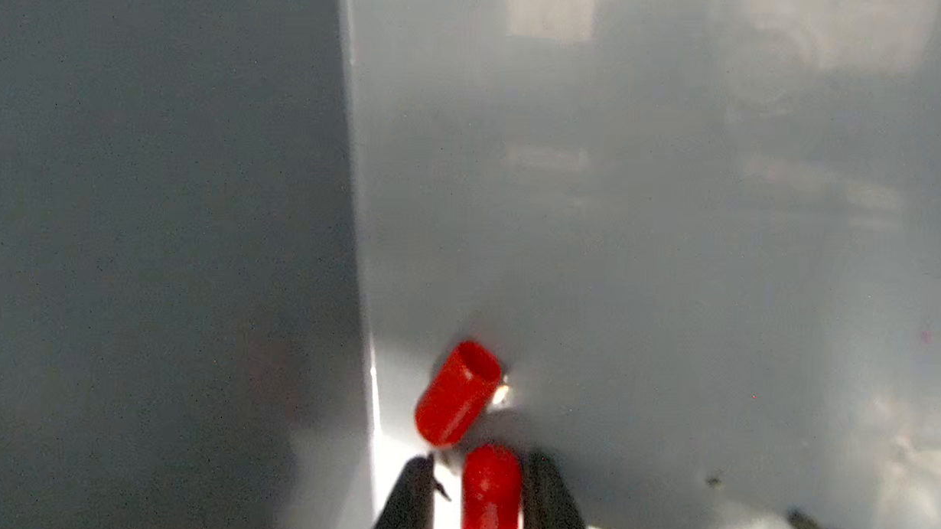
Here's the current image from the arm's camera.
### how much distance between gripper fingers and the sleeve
Approx. 0.4 centimeters

